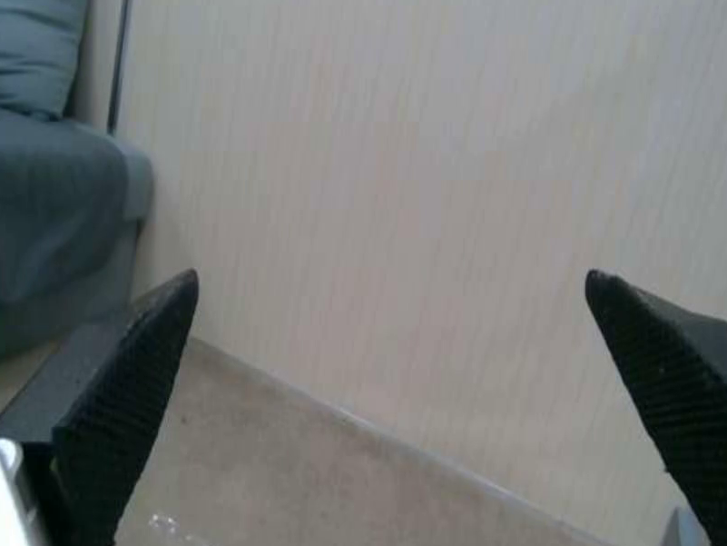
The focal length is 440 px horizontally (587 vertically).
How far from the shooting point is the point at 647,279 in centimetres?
83.2

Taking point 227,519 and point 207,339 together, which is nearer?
point 227,519

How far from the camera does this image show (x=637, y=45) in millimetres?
774

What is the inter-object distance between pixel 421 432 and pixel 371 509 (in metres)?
0.224

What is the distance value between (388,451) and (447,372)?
0.185 metres

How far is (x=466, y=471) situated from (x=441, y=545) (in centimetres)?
21.4

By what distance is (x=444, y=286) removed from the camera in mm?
919

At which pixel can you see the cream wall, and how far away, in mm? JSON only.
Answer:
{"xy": [427, 174], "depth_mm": 892}

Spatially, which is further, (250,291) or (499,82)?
(250,291)

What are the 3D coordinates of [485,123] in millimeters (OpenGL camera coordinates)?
(234, 216, -852)

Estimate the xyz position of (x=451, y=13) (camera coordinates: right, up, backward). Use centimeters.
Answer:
(16.6, 36.8, -83.5)

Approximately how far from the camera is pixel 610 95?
0.795 metres

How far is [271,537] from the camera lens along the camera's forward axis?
66.5 cm

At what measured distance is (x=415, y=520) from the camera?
81.8 centimetres

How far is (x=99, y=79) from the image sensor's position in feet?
3.355

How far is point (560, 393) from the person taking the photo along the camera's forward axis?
0.899m

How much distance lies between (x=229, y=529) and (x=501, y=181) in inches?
26.06

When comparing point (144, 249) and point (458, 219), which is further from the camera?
point (144, 249)
